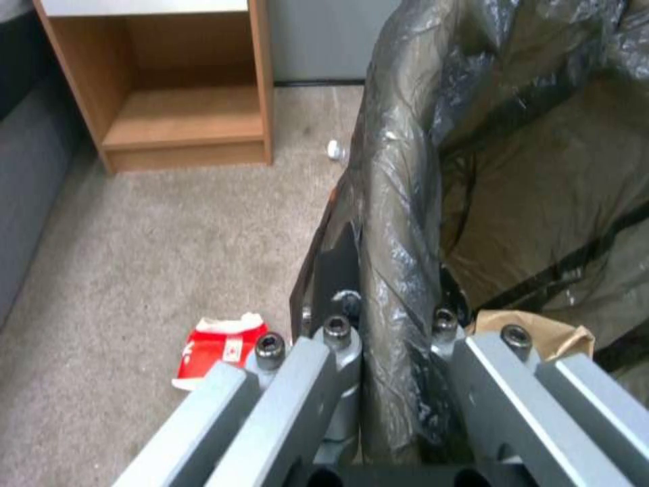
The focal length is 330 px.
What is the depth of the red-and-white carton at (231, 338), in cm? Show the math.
True size ≈ 13.6 cm
Edge pixels: (180, 361), (266, 323)
Apparent size = √((266 − 180)² + (361 − 323)²) = 94 px
Depth = focal length × true size ÷ apparent size = 330 × 13.6 ÷ 94 = 47.7 cm
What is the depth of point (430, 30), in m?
0.14
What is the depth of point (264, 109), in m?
0.72
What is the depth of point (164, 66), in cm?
92.6
